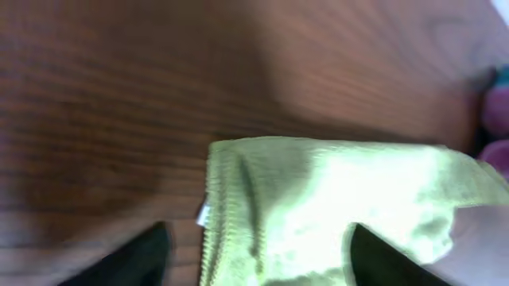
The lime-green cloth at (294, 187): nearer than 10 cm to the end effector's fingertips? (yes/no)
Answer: Yes.
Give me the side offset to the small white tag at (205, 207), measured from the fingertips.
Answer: Estimate: 2.4 cm left.
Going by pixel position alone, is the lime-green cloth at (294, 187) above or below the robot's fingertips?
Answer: In the picture, the lime-green cloth at (294, 187) is above the robot's fingertips.
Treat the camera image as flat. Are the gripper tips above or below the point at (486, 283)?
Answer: In the camera image, the gripper tips are above the point at (486, 283).
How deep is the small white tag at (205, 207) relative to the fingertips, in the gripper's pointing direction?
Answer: About 2.9 cm, forward only.
